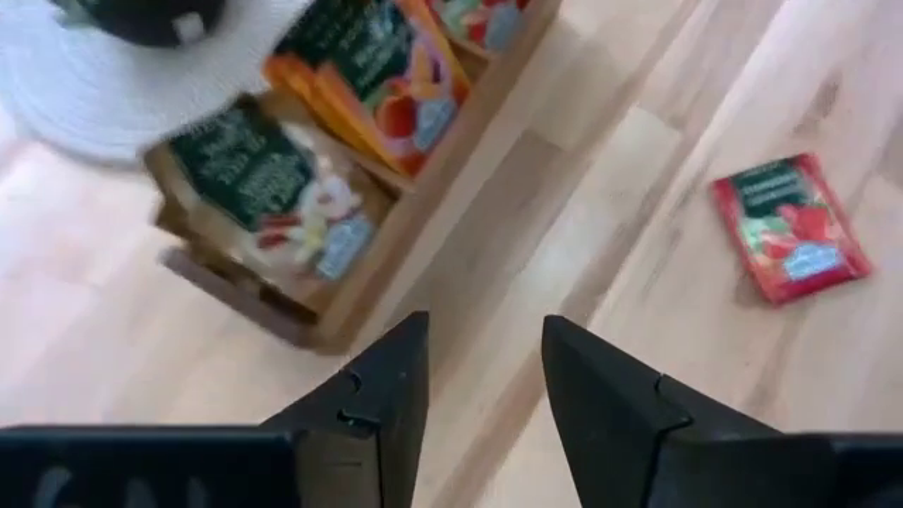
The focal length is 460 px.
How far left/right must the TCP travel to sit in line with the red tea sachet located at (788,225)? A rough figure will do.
It's 17 centimeters to the right.
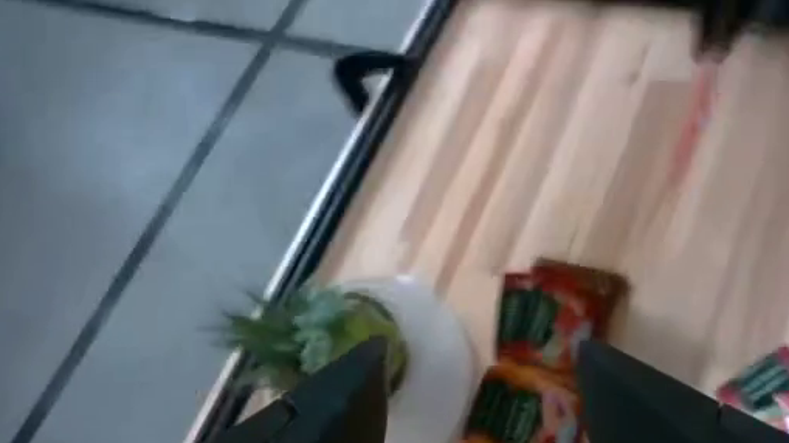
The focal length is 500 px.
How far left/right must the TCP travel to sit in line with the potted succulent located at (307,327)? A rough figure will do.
It's 11 centimeters to the left.
